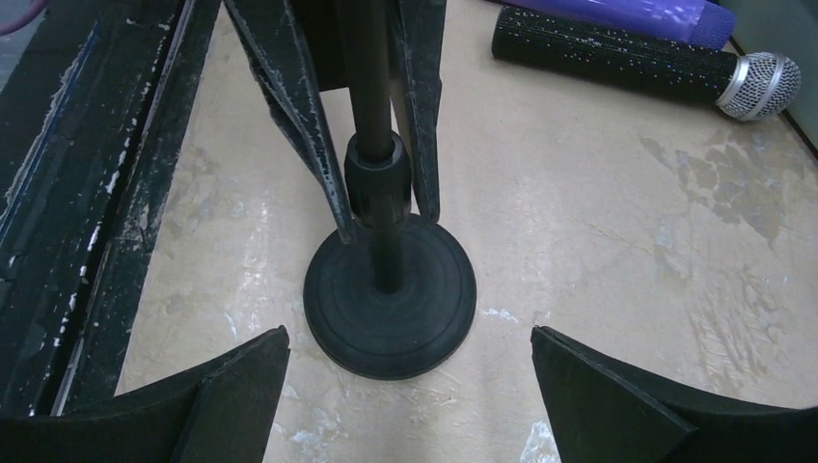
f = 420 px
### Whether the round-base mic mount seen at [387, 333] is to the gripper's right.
no

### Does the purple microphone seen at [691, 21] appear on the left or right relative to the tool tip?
The answer is right.

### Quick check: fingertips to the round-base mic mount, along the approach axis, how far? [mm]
65mm from the fingertips.

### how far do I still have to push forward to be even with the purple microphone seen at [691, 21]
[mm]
278mm along the approach axis.

